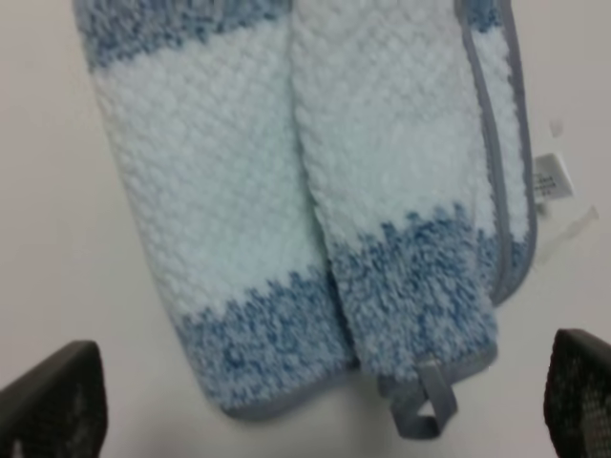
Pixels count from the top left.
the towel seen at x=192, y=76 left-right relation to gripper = left
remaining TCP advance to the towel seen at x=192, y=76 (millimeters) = 103
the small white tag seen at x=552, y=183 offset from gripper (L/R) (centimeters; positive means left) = -11
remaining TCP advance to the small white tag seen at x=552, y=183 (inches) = 5
